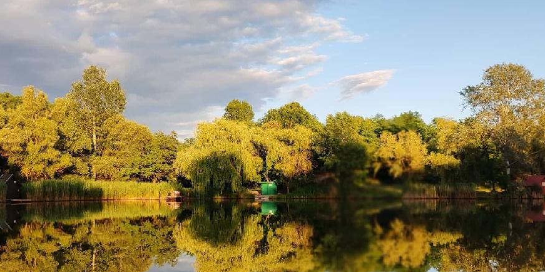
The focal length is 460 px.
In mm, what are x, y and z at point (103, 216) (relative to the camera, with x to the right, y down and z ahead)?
(-11233, 5333, 30050)

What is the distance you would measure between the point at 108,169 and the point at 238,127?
1912 cm

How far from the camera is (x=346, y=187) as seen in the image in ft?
33.3

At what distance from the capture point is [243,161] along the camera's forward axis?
1988 inches

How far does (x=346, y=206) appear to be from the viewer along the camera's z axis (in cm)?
1021

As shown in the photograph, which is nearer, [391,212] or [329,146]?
[391,212]

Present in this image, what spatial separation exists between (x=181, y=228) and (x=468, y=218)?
45.7 ft

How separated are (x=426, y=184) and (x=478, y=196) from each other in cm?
1679

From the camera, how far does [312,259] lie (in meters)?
11.7

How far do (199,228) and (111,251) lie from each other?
7.76 m

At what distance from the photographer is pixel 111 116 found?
216 ft

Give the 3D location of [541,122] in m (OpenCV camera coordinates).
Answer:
(29.27, -1.53, 53.81)

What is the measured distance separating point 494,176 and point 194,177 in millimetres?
31194

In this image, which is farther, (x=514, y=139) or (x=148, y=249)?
(x=514, y=139)

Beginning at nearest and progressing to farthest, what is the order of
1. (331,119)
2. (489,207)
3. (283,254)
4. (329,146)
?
1. (283,254)
2. (329,146)
3. (331,119)
4. (489,207)

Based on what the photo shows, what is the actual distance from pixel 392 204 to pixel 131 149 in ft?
191

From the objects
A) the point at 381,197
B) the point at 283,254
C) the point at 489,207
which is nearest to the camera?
the point at 381,197

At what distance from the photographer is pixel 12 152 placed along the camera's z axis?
2023 inches

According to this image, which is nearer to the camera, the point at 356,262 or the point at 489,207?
the point at 356,262

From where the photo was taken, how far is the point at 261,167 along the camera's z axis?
176 ft

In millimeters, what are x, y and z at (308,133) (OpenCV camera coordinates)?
(4072, -322, 54849)

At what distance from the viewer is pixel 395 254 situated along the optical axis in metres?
11.6

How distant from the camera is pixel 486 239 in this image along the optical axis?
1634cm
